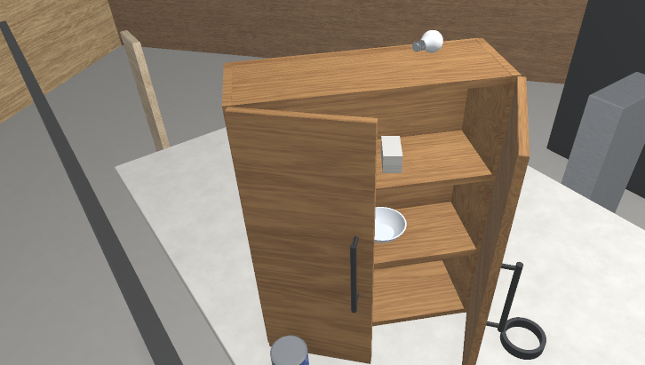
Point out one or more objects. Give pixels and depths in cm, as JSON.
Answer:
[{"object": "bowl", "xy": [388, 225], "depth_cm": 108.7}, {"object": "block", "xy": [391, 154], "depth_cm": 90.1}]

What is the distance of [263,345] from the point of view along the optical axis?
3.635ft

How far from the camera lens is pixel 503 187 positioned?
73.3cm

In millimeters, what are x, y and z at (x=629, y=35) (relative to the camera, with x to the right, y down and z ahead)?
(1489, -715, 2380)

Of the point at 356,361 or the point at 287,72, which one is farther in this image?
the point at 356,361

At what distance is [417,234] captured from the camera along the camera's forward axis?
1.07 m

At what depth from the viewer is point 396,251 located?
3.373 ft

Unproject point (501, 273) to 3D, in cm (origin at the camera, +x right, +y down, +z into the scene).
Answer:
(45.3, 22.9, 124.0)

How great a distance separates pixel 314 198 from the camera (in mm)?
801

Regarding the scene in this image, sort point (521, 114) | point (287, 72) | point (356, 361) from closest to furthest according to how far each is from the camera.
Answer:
point (521, 114) → point (287, 72) → point (356, 361)

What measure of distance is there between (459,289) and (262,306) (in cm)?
46.9

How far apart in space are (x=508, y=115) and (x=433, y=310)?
1.709 feet

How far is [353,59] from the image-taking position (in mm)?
858

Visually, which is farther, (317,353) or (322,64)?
(317,353)

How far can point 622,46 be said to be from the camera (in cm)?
242.8

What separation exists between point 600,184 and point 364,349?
1.66m

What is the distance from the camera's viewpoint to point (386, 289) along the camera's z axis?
3.934 ft

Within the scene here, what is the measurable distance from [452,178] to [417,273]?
0.41 meters
